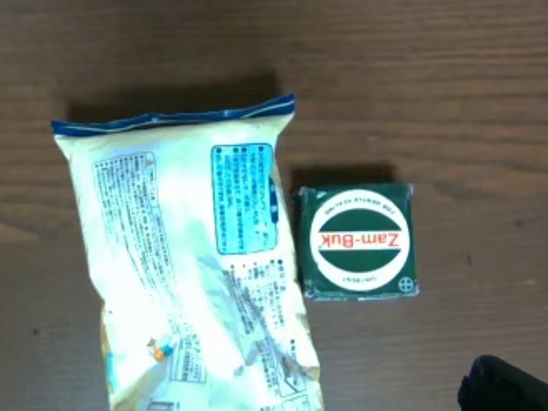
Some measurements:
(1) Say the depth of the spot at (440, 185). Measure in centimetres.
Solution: About 34.3 cm from the camera.
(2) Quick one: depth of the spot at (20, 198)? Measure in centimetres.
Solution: Its depth is about 30.6 cm.
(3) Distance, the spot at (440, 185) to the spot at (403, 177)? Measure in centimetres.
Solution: It's about 2.3 cm.
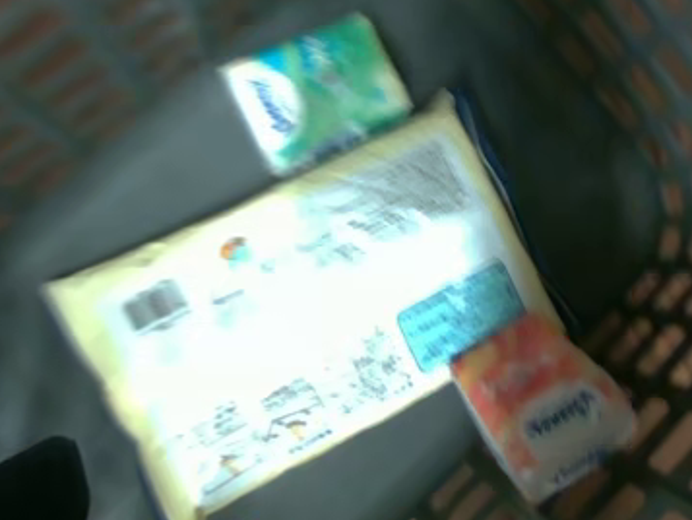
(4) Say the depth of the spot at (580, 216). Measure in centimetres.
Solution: About 33.6 cm from the camera.
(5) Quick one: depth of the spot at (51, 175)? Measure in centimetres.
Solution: Its depth is about 27.9 cm.
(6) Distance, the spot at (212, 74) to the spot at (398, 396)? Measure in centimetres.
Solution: It's about 17.8 cm.
